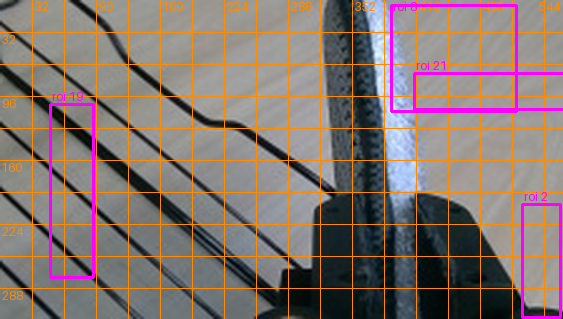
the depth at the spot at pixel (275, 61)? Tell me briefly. 331 mm from the camera.
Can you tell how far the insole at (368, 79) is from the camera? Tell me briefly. Depth: 123 mm.
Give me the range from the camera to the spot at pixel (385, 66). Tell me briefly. Around 132 mm.
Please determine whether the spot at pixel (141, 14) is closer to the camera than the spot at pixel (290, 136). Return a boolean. false
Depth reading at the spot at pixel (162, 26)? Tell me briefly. 333 mm, roughly.
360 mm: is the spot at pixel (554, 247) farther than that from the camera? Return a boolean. false
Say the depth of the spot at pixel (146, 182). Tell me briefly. About 259 mm from the camera.
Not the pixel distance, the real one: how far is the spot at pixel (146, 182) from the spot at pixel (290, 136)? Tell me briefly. Roughly 78 mm.
